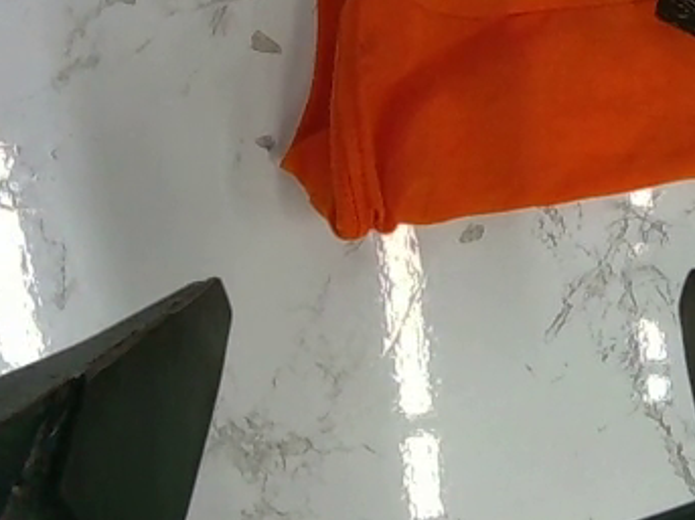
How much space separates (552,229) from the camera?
1.028ft

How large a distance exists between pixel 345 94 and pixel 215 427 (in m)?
0.126

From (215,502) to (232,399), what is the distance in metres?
0.037

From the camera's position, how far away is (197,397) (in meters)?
0.138

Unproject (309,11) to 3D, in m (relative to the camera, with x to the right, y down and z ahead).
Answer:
(-0.013, -0.087, 0.277)

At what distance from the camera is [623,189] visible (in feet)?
1.026

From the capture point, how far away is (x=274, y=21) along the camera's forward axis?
27.5cm

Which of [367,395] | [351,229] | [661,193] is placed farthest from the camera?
[661,193]

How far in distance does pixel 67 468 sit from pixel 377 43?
0.617 feet

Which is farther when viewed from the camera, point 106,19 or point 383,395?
point 383,395

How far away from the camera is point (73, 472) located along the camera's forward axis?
0.097 metres

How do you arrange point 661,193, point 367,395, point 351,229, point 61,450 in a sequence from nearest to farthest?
point 61,450 → point 351,229 → point 367,395 → point 661,193

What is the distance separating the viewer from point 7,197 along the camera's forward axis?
26.3 cm

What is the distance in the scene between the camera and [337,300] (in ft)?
0.968

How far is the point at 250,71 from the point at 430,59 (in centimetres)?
6.2

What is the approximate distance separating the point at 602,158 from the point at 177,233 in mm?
165

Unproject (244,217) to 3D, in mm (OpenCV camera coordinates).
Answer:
(-35, -15, 282)

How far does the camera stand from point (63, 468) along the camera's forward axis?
9.5 cm

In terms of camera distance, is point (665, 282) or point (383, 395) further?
point (665, 282)

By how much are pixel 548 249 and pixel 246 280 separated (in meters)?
0.119

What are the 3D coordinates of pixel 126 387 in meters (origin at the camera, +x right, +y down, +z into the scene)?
(-0.028, 0.016, 0.110)

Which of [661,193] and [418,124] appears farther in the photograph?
[661,193]

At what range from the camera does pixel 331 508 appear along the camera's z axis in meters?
0.307
